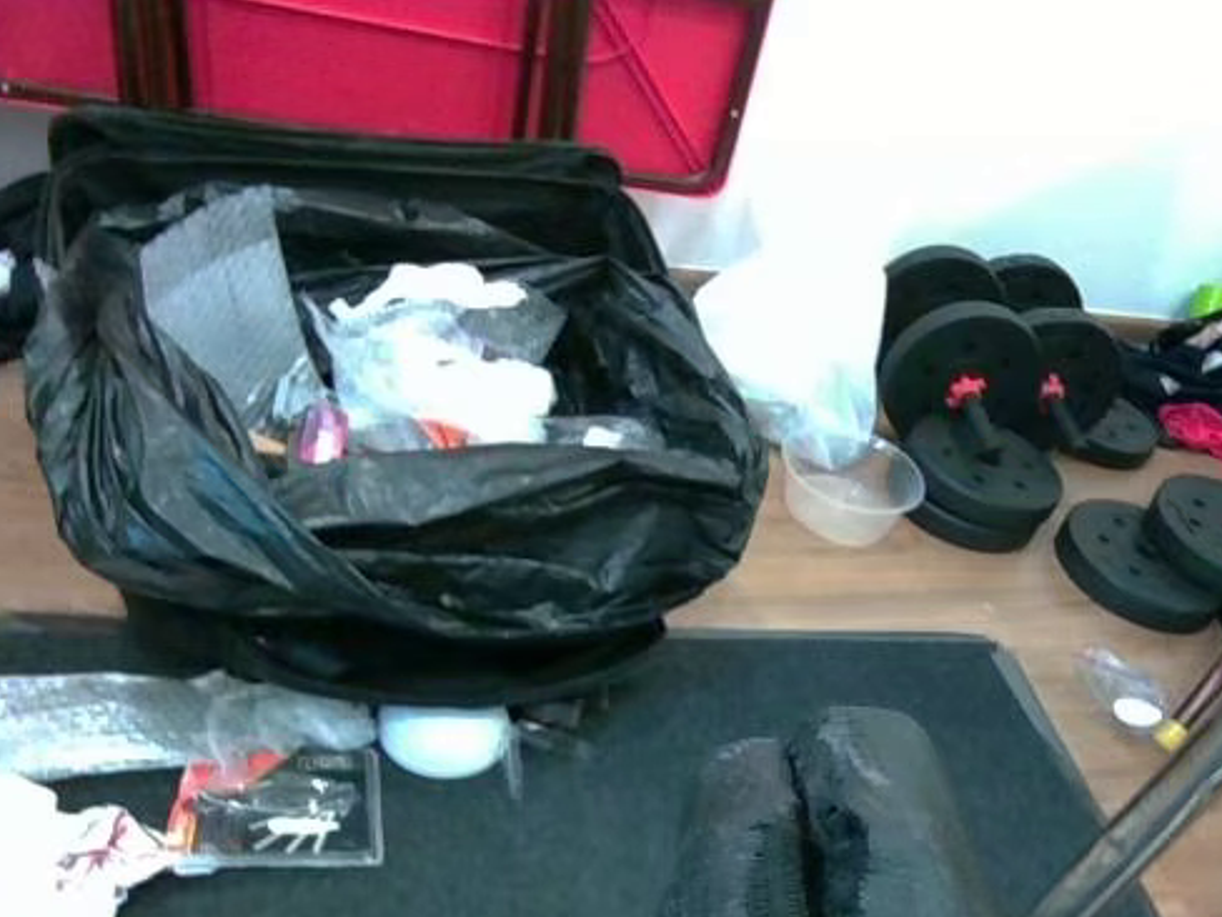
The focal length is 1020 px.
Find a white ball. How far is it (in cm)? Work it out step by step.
Position in the image: (444, 740)
Edges: (381, 744), (509, 744)
Span in the image = 509 - 381 = 128 px
Physical span ≈ 8.8 cm
Distance = focal length × physical span / span in the image = 1020 × 8.8 / 128 = 70.1 cm
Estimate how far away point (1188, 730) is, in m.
0.942
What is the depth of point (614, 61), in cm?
102.5
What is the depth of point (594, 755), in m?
0.768
